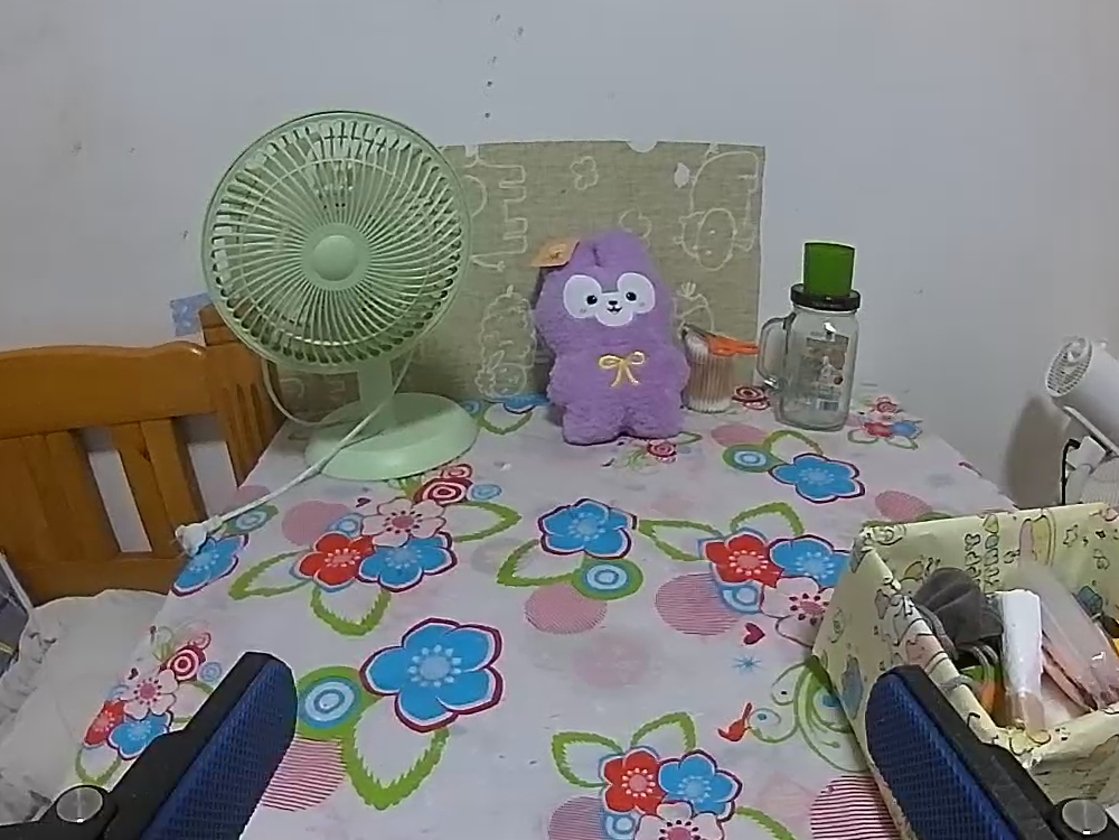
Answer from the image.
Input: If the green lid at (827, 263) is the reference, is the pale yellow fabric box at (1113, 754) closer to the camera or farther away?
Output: closer
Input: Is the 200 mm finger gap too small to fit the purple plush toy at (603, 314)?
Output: No
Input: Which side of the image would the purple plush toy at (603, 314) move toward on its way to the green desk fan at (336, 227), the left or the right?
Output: left
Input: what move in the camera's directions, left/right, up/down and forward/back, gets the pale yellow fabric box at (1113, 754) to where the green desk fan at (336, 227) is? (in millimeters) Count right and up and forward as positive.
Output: [-407, +298, +261]
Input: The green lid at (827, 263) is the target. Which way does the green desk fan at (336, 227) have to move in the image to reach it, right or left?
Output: right
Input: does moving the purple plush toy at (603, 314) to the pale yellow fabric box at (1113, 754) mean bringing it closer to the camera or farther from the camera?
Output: closer
